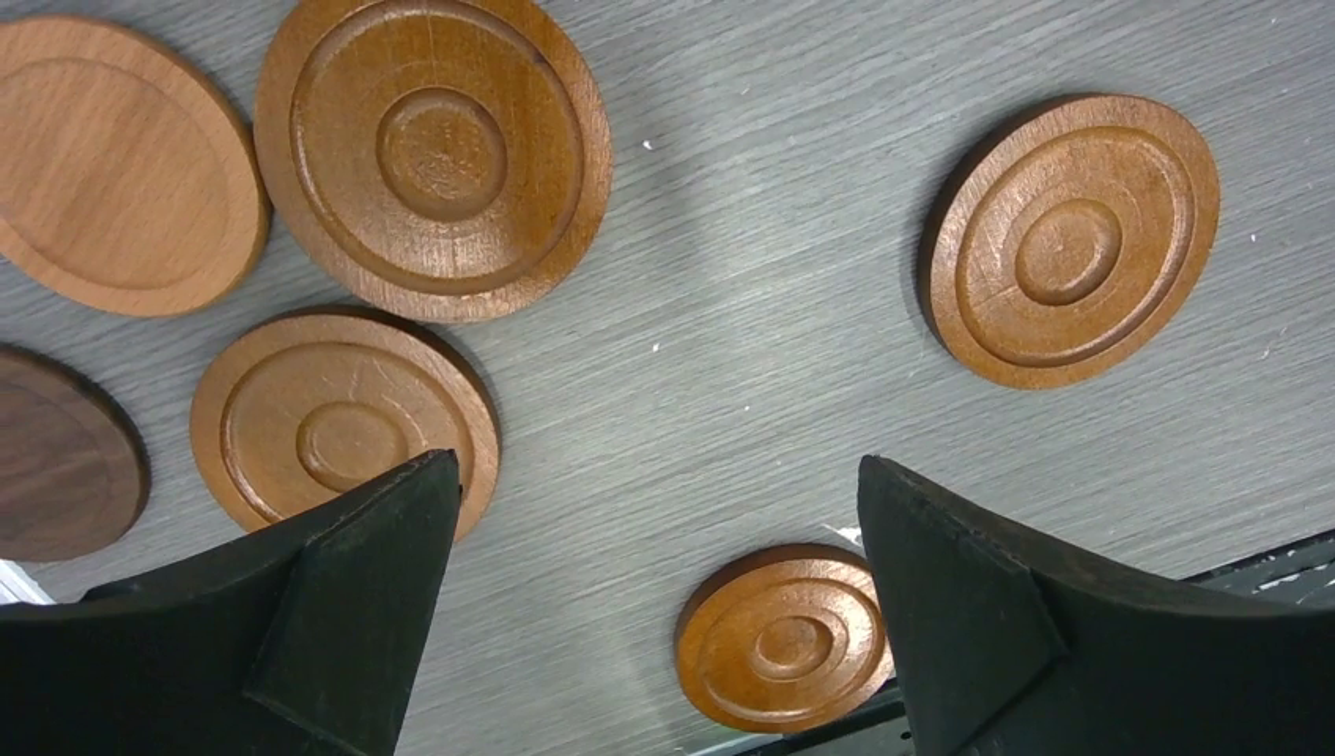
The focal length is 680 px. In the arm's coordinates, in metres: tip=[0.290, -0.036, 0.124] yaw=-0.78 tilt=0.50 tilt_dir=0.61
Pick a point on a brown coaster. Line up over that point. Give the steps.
Brown coaster: pixel (1082, 216)
Going straight down, the gripper lands at: (631, 317)
Gap right in the picture: about 0.165 m
Gap up in the picture: about 0.035 m
Picture right, in the arm's axes = (cos(yaw), sin(yaw)) = (cos(-0.78), sin(-0.78)) = (0.711, -0.703)
Picture up, in the arm's axes = (-sin(yaw), cos(yaw)) = (0.703, 0.711)
Move = gap right * picture right + gap up * picture up = 0.165 * (0.711, -0.703) + 0.035 * (0.703, 0.711) = (0.142, -0.091) m
Goal = tip + move = (0.290, -0.036) + (0.142, -0.091) = (0.432, -0.127) m
Distance to move = sqrt(0.142^2 + (-0.091)^2) = 0.169 m
Lined up before the move (within 0.02 m)? 0.169 >= 0.02, so no
